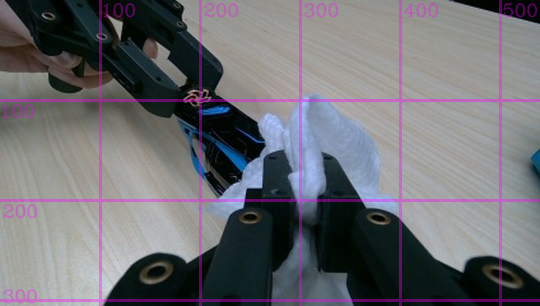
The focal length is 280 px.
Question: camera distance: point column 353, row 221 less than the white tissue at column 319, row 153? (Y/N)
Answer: Y.

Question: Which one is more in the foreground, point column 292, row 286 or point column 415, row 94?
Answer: Point column 292, row 286.

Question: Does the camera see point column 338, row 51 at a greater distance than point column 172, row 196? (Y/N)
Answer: Y.

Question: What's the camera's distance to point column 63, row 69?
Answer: 0.196 m.

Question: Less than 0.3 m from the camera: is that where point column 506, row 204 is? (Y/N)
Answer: Y.

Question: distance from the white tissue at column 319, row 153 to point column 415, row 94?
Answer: 0.212 m.

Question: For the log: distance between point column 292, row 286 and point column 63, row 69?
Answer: 0.216 m.

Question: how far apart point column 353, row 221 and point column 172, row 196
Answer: 0.153 m.

